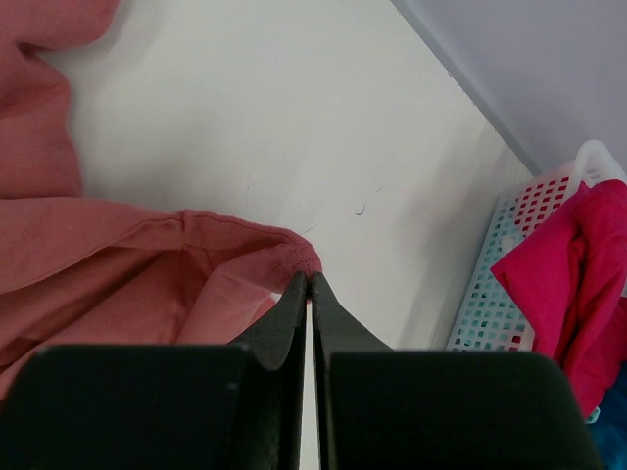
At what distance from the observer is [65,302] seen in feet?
0.64

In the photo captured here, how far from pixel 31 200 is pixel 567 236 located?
35.5cm

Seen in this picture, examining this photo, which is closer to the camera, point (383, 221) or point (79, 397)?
point (79, 397)

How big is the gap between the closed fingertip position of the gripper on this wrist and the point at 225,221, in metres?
0.06

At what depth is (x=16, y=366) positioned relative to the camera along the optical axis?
0.19 metres

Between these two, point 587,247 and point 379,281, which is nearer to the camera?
point 587,247

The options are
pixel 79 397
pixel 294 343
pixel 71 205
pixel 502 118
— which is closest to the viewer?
pixel 79 397

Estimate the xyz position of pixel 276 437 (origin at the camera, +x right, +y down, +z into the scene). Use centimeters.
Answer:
(-0.6, 3.1, 5.9)

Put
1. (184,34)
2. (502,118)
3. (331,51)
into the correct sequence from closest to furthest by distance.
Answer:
1. (184,34)
2. (331,51)
3. (502,118)

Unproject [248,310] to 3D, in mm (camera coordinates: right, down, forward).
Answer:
(-35, 40, 201)

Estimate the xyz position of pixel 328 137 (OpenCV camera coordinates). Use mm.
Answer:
(12, -85, 338)

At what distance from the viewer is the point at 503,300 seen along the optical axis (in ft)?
1.18

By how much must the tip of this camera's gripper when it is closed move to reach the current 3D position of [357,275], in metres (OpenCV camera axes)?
(0.041, 0.019, 0.202)

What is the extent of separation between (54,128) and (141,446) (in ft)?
0.77

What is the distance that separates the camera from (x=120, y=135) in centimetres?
25.2

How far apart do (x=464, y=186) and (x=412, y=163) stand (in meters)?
0.08

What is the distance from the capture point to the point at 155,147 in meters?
0.26

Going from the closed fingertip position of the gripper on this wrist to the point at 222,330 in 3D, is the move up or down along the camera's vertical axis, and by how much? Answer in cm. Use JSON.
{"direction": "down", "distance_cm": 3.3}

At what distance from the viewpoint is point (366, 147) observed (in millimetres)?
359

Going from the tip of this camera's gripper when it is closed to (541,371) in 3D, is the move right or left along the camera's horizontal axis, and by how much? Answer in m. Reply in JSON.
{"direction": "right", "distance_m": 0.022}

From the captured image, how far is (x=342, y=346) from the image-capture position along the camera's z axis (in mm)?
80

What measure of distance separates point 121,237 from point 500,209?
402mm

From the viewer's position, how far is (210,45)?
0.933ft

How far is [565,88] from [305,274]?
420 mm

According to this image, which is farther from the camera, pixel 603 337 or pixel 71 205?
pixel 603 337

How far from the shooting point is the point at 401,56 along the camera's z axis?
385mm

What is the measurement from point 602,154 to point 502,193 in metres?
0.11
